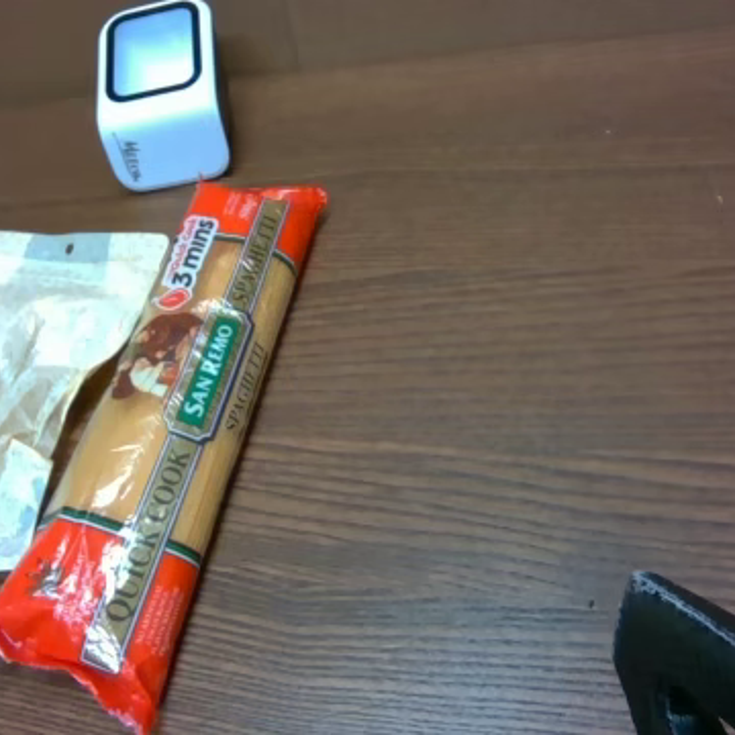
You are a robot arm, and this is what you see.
Which direction and how far sideways to align the fingertips with the long packet at (90, 603)? Give it in centimetres. Format: JSON Use signs: + is right.
Answer:
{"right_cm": -8.2}
how far ahead along the gripper direction is the long packet at (90, 603)
Give it in centimetres. Format: JSON
Answer:
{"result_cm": 12.8}
